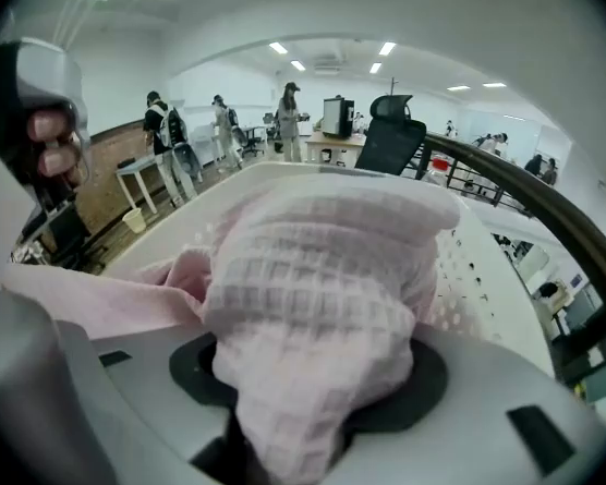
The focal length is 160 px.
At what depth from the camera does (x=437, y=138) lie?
20.73 inches

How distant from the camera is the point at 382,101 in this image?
26.21 inches

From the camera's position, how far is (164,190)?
2.47 meters

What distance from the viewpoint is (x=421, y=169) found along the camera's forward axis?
763mm

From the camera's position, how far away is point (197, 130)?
8.852 ft

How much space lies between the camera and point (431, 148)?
0.62m

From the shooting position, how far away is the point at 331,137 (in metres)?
1.74

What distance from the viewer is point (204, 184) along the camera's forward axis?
258.7 cm

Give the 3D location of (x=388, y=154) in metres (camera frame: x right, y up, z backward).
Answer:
(0.465, 0.477, -0.751)

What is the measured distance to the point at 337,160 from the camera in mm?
2842
